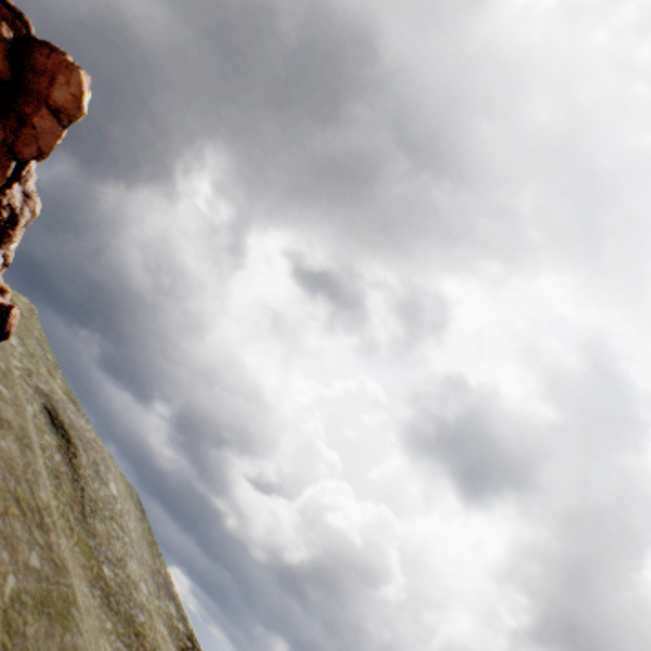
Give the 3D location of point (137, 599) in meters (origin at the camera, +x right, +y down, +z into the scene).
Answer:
(-12.11, 17.01, 39.76)

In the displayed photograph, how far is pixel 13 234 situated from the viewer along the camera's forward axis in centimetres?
2545

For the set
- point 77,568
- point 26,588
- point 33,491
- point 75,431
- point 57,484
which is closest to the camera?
point 26,588

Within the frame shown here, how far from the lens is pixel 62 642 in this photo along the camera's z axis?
1845 cm

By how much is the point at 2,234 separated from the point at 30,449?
948 cm

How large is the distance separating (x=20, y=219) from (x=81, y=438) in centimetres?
2553

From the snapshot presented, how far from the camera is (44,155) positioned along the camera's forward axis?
24570mm

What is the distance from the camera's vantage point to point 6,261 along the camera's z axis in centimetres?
2648

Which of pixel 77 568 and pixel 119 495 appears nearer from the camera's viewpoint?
pixel 77 568

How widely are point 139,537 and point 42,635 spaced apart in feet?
134

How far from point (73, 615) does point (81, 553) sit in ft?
59.4

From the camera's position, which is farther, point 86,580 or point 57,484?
point 57,484

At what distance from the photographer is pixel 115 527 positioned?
148ft

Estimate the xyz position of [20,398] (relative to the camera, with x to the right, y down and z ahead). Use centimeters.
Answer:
(-1254, 276, 2437)

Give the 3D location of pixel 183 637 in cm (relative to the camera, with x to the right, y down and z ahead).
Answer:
(-1339, 2828, 5836)

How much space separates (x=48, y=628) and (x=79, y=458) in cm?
2871

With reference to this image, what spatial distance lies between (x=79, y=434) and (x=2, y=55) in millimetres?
32589

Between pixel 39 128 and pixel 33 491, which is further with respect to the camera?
pixel 39 128

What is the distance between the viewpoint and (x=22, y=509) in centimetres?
1971

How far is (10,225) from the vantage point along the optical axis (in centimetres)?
2566

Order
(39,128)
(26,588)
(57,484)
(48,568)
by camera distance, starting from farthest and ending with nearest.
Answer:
(57,484)
(39,128)
(48,568)
(26,588)

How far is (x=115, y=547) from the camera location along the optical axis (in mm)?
41930

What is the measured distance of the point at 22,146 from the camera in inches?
920
